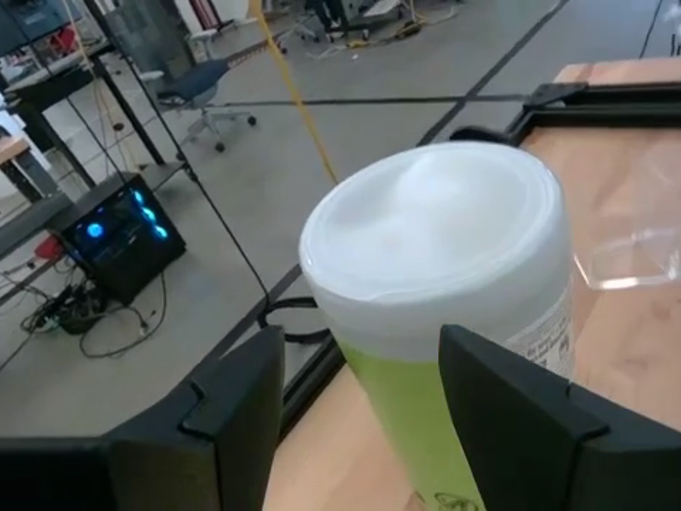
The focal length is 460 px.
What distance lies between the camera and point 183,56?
3.375 metres

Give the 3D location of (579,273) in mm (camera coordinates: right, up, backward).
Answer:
(205, -15, -403)

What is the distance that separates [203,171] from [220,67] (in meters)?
0.781

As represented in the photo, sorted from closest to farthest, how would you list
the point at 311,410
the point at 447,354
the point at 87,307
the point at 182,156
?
the point at 447,354, the point at 311,410, the point at 87,307, the point at 182,156

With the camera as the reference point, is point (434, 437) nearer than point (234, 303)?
Yes

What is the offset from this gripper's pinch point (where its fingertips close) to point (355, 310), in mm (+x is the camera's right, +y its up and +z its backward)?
(1, 1, -52)

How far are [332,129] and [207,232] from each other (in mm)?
1068

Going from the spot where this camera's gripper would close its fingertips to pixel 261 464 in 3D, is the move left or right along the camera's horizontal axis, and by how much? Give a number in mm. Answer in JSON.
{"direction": "left", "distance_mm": 19}

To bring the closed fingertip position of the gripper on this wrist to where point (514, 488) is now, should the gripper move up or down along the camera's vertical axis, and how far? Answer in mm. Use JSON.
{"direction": "down", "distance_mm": 18}

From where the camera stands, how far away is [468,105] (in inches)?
101.78

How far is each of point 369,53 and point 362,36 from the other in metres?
0.416

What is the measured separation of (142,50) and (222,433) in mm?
3747

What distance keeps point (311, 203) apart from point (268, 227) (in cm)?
24.9

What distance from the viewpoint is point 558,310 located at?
0.557ft

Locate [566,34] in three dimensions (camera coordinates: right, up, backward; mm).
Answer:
(1379, 1350, -2872)

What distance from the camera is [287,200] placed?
8.097ft

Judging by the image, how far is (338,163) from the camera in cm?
257.9

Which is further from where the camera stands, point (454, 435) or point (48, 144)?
point (48, 144)

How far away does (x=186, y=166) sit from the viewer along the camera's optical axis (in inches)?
120.08

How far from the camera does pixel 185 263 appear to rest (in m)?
2.325

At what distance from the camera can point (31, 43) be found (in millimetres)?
2350

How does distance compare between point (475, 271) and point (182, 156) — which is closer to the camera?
point (475, 271)

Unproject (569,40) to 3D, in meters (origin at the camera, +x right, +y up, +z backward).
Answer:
(1.353, 1.275, -2.785)

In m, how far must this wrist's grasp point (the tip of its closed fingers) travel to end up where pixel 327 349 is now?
0.306

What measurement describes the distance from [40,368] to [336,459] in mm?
2219

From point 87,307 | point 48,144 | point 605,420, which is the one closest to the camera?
point 605,420

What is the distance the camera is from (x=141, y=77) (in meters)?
3.125
